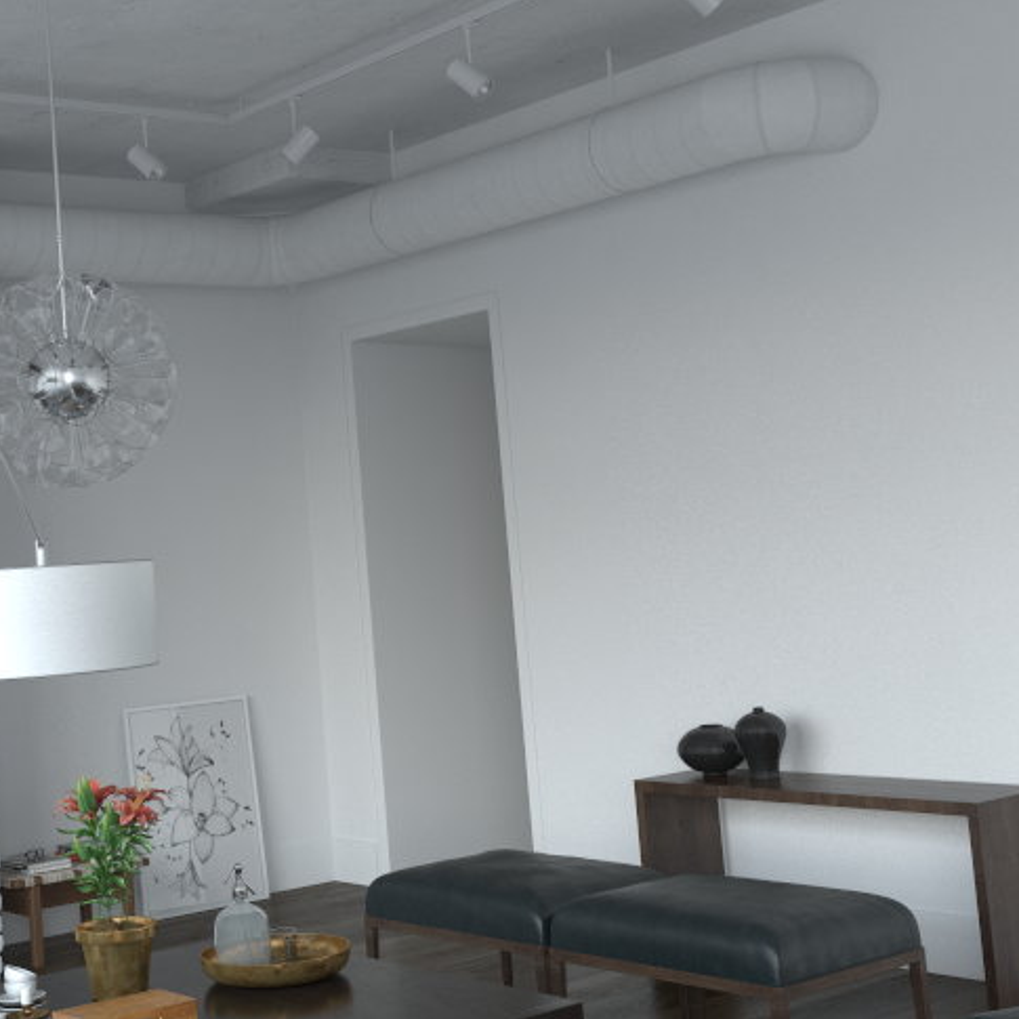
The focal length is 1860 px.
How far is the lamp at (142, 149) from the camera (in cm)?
693.0
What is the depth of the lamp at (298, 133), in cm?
682.4
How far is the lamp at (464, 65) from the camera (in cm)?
604.6
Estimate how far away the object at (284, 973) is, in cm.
474.4
